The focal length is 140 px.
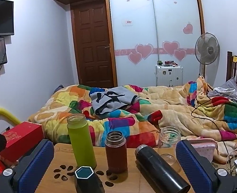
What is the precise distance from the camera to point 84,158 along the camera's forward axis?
15.77 inches

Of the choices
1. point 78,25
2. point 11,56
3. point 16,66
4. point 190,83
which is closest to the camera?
point 190,83

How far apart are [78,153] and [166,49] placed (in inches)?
86.44

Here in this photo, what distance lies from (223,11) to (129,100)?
170.6 cm

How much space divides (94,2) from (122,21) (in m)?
1.05

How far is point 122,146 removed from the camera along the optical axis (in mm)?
377

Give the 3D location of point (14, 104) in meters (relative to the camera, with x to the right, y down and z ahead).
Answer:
(-1.216, 0.087, 1.384)

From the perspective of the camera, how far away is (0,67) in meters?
1.14

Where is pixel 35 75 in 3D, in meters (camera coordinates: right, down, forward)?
(-1.176, -0.303, 1.829)

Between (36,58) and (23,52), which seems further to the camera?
(36,58)

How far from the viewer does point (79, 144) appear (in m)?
0.39

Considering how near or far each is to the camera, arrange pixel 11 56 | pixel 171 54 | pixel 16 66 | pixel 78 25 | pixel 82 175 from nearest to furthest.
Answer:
pixel 82 175, pixel 11 56, pixel 16 66, pixel 171 54, pixel 78 25

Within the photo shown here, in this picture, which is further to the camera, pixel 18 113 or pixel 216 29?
pixel 216 29

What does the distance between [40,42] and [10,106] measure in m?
1.11

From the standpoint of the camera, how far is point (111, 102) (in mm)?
991

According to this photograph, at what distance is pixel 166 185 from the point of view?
290 millimetres

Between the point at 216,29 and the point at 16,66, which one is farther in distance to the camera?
the point at 216,29

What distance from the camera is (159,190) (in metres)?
0.32

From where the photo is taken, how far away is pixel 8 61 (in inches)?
50.47

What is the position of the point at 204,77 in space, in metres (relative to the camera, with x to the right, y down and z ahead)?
(1.438, -0.330, 2.104)

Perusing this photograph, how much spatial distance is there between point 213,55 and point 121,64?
144.0cm

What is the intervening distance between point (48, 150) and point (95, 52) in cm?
301.0

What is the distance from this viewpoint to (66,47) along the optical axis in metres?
2.78
